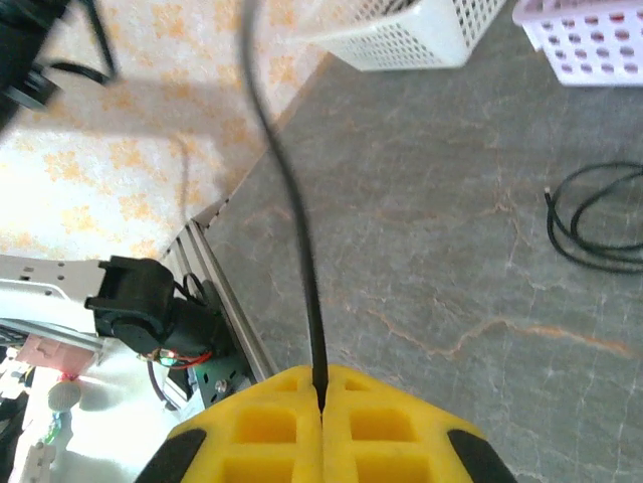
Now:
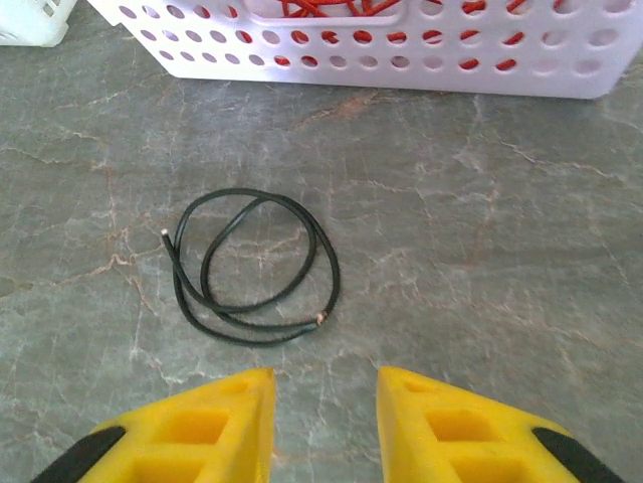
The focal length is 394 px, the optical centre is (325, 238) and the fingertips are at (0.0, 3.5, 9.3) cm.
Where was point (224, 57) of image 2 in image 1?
[623, 69]
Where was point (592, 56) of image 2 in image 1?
out of view
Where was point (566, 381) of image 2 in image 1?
out of view
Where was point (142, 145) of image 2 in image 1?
[527, 133]
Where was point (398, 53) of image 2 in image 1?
out of view
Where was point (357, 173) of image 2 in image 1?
out of view
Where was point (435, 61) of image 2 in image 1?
out of view
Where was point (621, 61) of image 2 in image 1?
out of view
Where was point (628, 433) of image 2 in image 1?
out of view
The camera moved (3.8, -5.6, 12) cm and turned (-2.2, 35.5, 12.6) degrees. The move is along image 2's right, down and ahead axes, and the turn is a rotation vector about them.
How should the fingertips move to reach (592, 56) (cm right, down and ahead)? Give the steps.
Same point in image 1: out of view, so can't triangulate
Depth: about 14.7 cm
Right of the camera = (x - centre x) * depth / focal length = (592 - 325) * 14.7 / 394 = 10.0 cm
Down from the camera = (y - centre y) * depth / focal length = (56 - 238) * 14.7 / 394 = -6.8 cm
Offset = (right, down, depth) - fingertips = (10.0, -6.8, 14.7) - (0.0, 3.5, 9.3) = (10.0, -10.3, 5.4) cm
Would the fingertips close on that exact spot? no
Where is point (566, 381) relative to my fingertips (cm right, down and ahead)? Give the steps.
Same point in image 1: out of view, so can't triangulate
Depth: about 14.0 cm
Right of the camera: about 8.7 cm
Down from the camera: about 5.2 cm
Offset = (right, down, depth) - fingertips = (8.7, 5.2, 14.0) - (0.0, 3.5, 9.3) = (8.7, 1.7, 4.7) cm
Would the fingertips close on that exact spot? no
